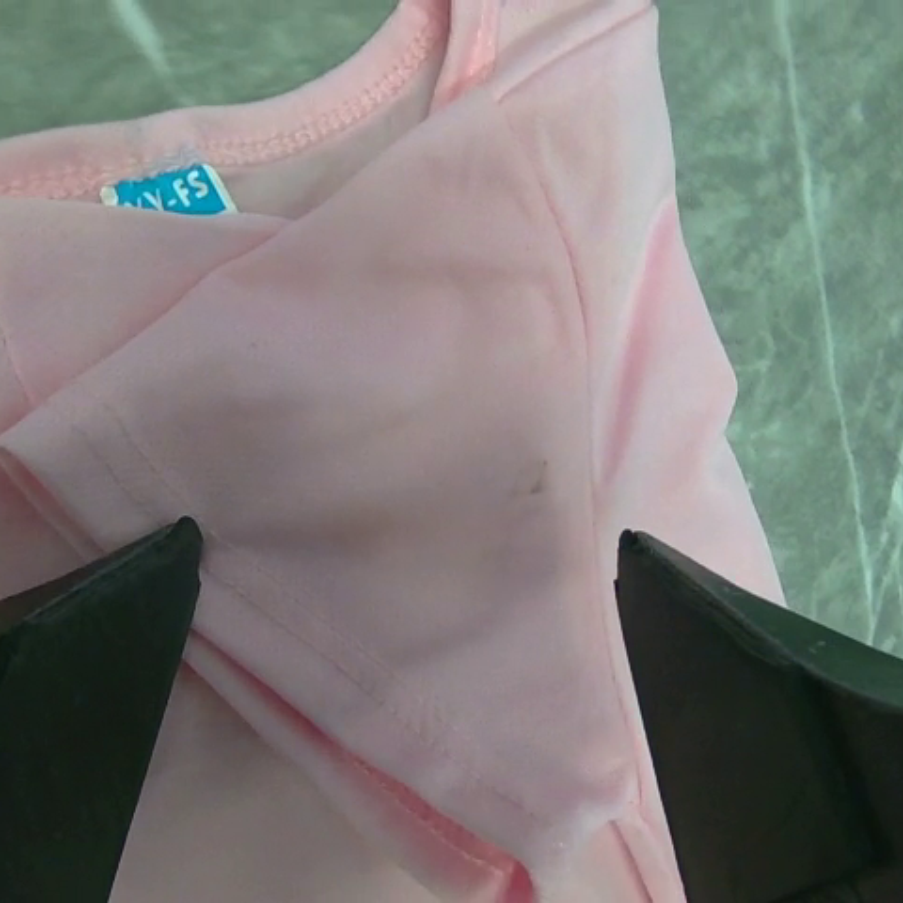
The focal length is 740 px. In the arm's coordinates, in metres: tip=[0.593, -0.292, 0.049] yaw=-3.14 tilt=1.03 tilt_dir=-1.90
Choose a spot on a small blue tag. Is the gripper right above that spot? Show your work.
Small blue tag: pixel (194, 189)
Spot straight below the gripper: (360, 539)
Error right in the picture ~ -0.041 m
Error up in the picture ~ 0.071 m
Picture right, in the arm's axes = (cos(yaw), sin(yaw)) = (cos(-3.14), sin(-3.14)) = (-1.000, -0.002)
Picture up, in the arm's axes = (-sin(yaw), cos(yaw)) = (0.002, -1.000)
Move = error right * picture right + error up * picture up = -0.041 * (-1.000, -0.002) + 0.071 * (0.002, -1.000) = (0.041, -0.071) m
New position = tip + move = (0.593, -0.292) + (0.041, -0.071) = (0.634, -0.363) m
Length of the move = sqrt(0.041**2 + (-0.071)**2) = 0.082 m
Lined up (within 0.02 m)? 0.082 >= 0.02, so no
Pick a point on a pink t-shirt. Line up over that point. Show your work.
Pink t-shirt: pixel (411, 377)
Spot straight below the gripper: (360, 539)
Error right in the picture ~ 0.008 m
Error up in the picture ~ 0.037 m
Picture right, in the arm's axes = (cos(yaw), sin(yaw)) = (cos(-3.14), sin(-3.14)) = (-1.000, -0.002)
Picture up, in the arm's axes = (-sin(yaw), cos(yaw)) = (0.002, -1.000)
Move = error right * picture right + error up * picture up = 0.008 * (-1.000, -0.002) + 0.037 * (0.002, -1.000) = (-0.008, -0.037) m
New position = tip + move = (0.593, -0.292) + (-0.008, -0.037) = (0.585, -0.329) m
Length of the move = sqrt((-0.008)**2 + (-0.037)**2) = 0.038 m
Lined up before the move (within 0.02 m)? 0.038 >= 0.02, so no
